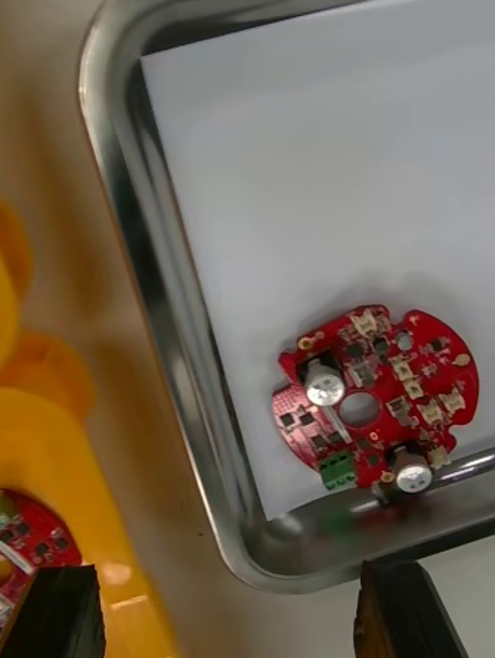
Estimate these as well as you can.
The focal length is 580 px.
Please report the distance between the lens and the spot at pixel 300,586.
26.6 cm.
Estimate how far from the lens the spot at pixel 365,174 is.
23.4 cm.
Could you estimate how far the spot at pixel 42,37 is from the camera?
19.9 cm.
